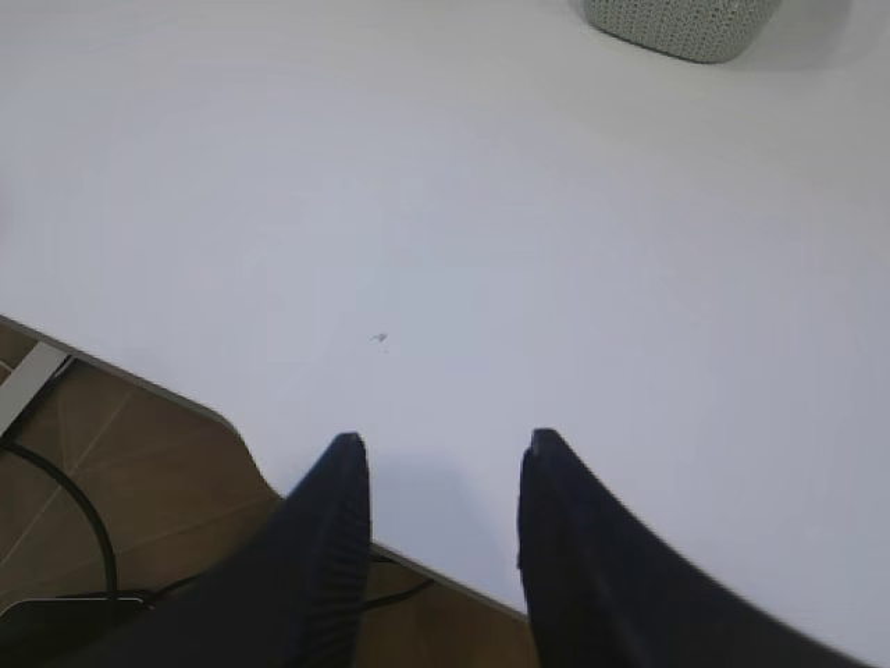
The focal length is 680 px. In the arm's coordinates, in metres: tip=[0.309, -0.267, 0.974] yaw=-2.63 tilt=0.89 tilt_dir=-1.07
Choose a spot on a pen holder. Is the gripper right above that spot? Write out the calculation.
Pen holder: at (702, 31)
Spot straight below the gripper: (426, 569)
Offset right in the image ≈ 0.191 m
Offset up in the image ≈ 0.342 m
Image right, in the arm's axes = (cos(yaw), sin(yaw)) = (cos(-2.63), sin(-2.63)) = (-0.872, -0.490)
Image up, in the arm's axes = (-sin(yaw), cos(yaw)) = (0.490, -0.872)
Move = offset right · image right + offset up · image up = 0.191 · (-0.872, -0.490) + 0.342 · (0.490, -0.872) = (0.001, -0.392) m
Goal = tip + move = (0.309, -0.267) + (0.001, -0.392) = (0.310, -0.659) m
Length of the move = √(0.001² + (-0.392)²) = 0.392 m
Lined up (within 0.02 m)? 0.392 ≥ 0.02, so no
